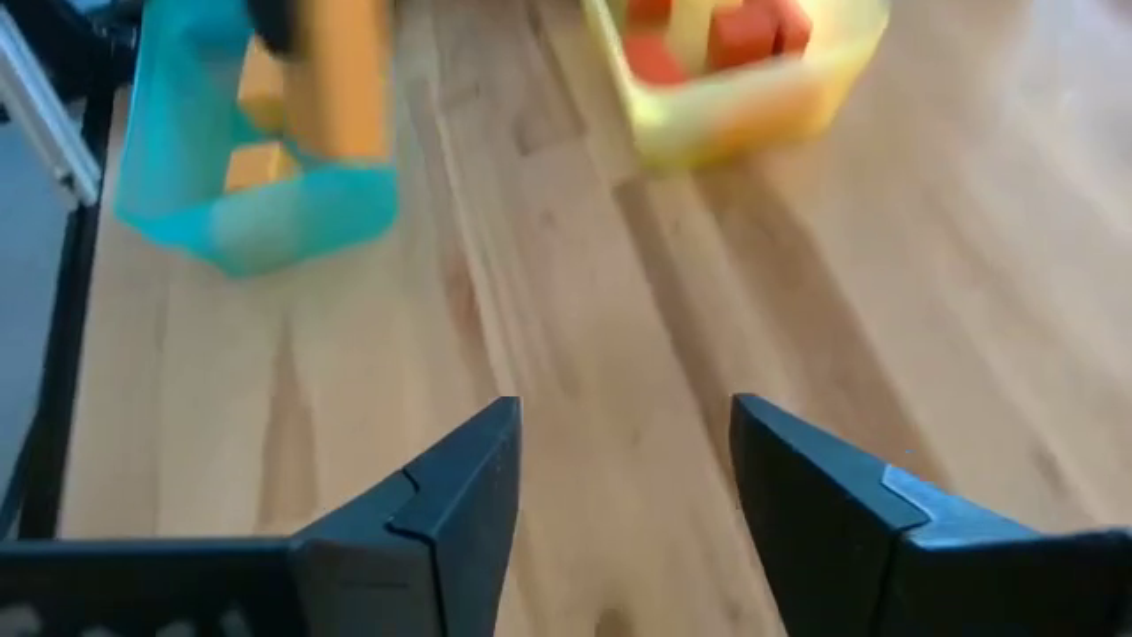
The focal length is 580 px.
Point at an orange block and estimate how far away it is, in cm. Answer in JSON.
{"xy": [733, 52], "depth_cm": 32.3}
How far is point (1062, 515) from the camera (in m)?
0.228
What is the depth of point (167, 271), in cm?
34.2
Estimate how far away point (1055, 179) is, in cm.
29.1
